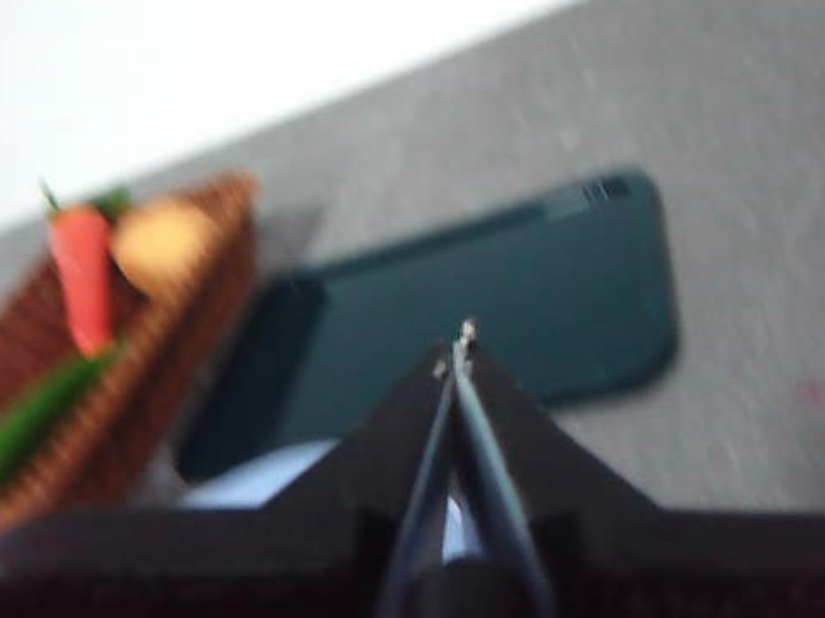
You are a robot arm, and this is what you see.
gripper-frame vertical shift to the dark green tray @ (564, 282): 10.3 centimetres down
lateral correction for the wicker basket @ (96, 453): Left
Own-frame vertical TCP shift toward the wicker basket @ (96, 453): Down
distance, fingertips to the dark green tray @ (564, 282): 27.4 centimetres
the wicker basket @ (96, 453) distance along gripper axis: 20.2 centimetres
